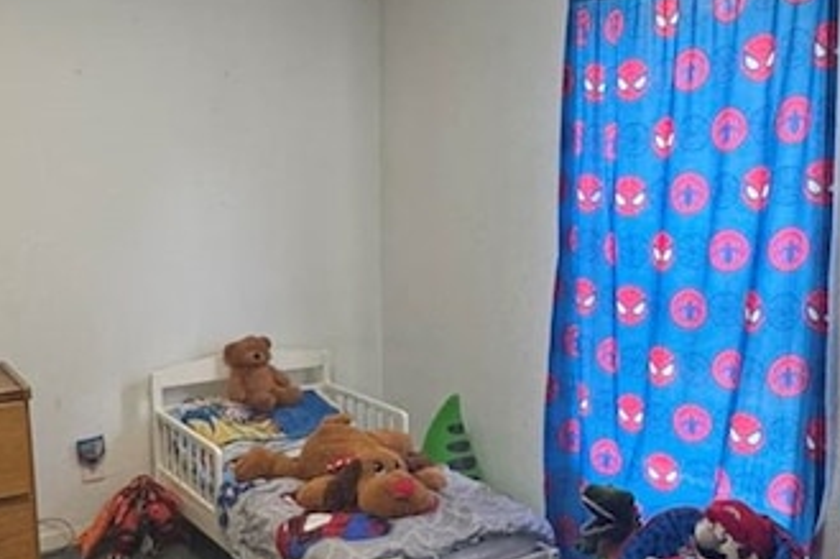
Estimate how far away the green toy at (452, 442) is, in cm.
356.8
